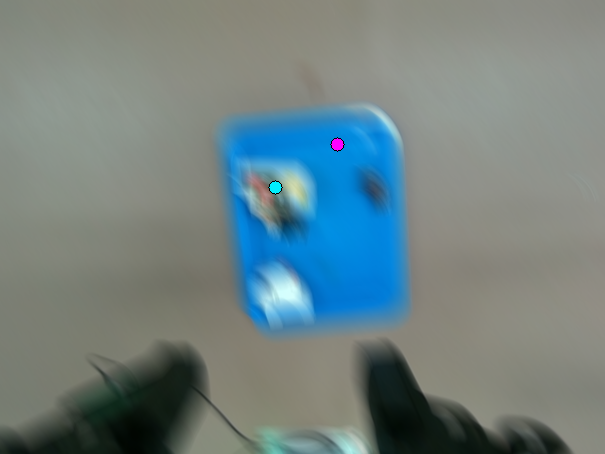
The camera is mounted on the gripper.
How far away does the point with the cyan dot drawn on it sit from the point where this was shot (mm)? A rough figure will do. ~537 mm
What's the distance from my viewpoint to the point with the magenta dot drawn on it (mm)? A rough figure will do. ~576 mm
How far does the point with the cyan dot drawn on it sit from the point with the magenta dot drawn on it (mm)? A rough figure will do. ~126 mm
